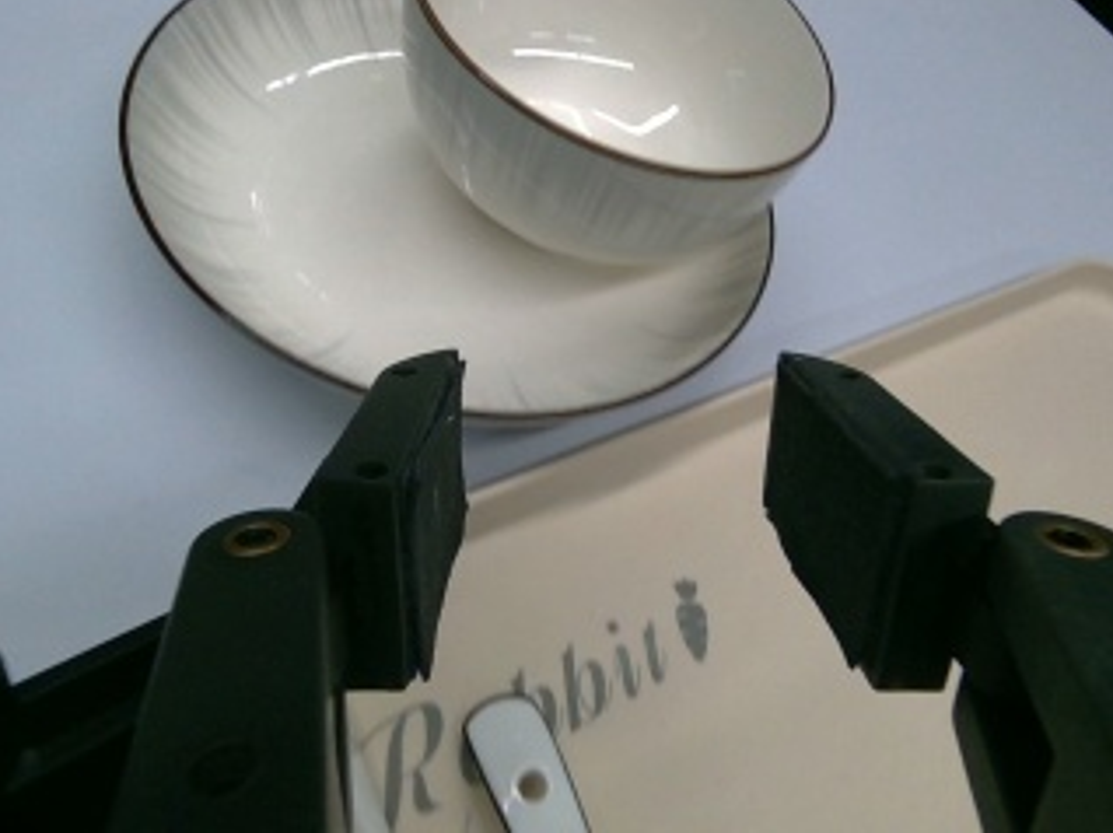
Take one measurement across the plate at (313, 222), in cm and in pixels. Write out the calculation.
Actual size ≈ 16.3 cm
Edges: (137, 57), (684, 376)
Apparent size = √((684 - 137)² + (376 - 57)²) = 633 px
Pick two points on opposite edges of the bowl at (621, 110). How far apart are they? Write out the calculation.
Actual size ≈ 10.3 cm
Edges: (421, 129), (827, 129)
Apparent size = 827 - 421 = 406 px
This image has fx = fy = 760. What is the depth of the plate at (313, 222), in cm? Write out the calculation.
Distance from the camera = focal length × actual size / apparent size = 760 × 16.3 / 633 = 19.6 cm
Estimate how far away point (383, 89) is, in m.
0.247
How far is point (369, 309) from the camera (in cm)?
20.6
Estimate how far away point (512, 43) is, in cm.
23.0
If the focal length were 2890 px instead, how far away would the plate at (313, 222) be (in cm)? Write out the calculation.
Distance from the camera = focal length × actual size / apparent size = 2890 × 16.3 / 633 = 74.4 cm
